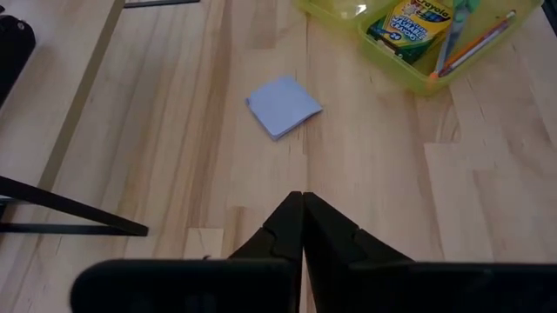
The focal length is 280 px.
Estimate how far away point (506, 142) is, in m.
0.32
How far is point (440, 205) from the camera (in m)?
0.30
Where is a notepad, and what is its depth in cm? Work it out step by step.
Location: (283, 106)
Edges: (257, 120), (304, 89)
Size in the image = √((304 - 257)² + (120 - 89)²) = 56 px
True size ≈ 7.7 cm
Distance from the camera = focal length · true size / size in the image = 280 · 7.7 / 56 = 38.5 cm
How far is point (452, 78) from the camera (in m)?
0.35
